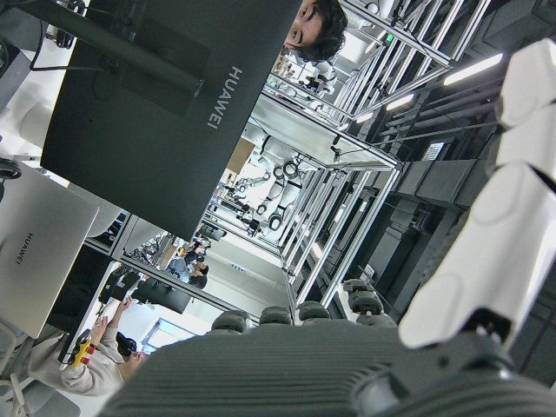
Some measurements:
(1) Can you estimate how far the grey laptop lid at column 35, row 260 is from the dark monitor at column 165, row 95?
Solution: About 46.2 cm
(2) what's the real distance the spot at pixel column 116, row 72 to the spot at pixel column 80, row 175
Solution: About 20.1 cm
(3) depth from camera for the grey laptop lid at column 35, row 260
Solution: About 83.8 cm
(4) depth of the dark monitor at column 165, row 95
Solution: About 67.9 cm
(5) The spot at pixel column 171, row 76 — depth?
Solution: About 60.0 cm
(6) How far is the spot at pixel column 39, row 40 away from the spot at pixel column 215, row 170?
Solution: About 37.7 cm
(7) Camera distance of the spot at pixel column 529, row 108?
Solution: About 16.5 cm
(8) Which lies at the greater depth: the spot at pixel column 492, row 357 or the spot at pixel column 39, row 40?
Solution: The spot at pixel column 39, row 40
